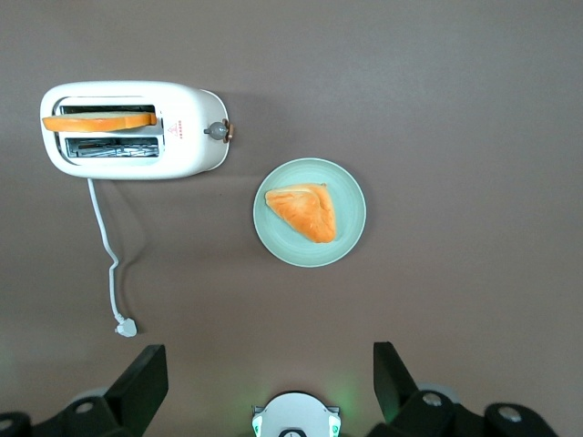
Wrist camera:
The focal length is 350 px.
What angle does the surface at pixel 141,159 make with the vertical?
62°
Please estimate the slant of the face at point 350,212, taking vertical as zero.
77°
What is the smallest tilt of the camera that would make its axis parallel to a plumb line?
14°
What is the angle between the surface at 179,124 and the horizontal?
4°
